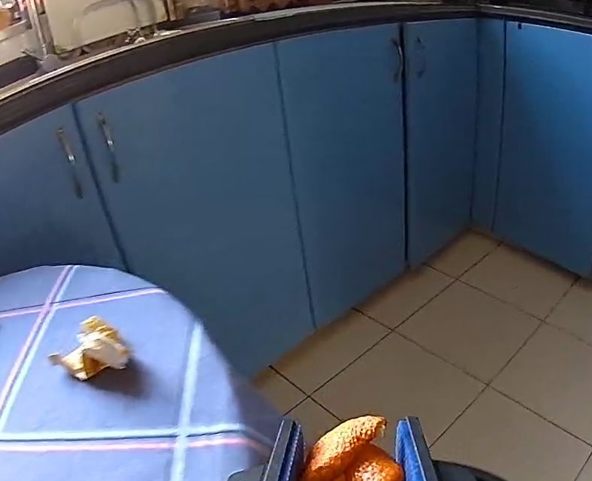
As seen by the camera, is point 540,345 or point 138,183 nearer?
point 138,183

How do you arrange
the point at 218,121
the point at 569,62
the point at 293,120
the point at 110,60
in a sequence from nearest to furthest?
the point at 110,60 → the point at 218,121 → the point at 293,120 → the point at 569,62

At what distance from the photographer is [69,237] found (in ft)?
2.191

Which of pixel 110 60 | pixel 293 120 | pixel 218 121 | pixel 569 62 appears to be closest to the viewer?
pixel 110 60

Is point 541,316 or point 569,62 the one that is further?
point 541,316

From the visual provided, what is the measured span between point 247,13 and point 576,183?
1.016 meters

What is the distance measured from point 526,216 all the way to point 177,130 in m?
1.067

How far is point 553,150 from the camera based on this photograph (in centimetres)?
114.0

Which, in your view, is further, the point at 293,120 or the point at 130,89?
the point at 293,120

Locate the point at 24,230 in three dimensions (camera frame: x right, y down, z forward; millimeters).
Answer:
(-410, -31, 611)

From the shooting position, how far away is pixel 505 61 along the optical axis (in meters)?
1.146

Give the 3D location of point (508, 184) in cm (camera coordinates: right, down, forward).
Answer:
(64.7, -19.0, 131.2)

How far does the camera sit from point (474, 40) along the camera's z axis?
1.166 metres

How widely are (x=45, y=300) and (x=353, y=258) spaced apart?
0.836 m

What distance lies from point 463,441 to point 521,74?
3.206 feet

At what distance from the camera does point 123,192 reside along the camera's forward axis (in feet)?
2.321

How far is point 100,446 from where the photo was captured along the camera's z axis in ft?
0.850

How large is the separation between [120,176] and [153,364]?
1.508 feet

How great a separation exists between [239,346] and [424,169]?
0.674 meters

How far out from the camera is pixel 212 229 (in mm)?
848

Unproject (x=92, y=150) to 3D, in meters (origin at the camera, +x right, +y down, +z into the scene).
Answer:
(-0.311, -0.145, 0.652)

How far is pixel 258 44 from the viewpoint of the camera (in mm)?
777

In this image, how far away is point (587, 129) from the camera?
3.377 ft
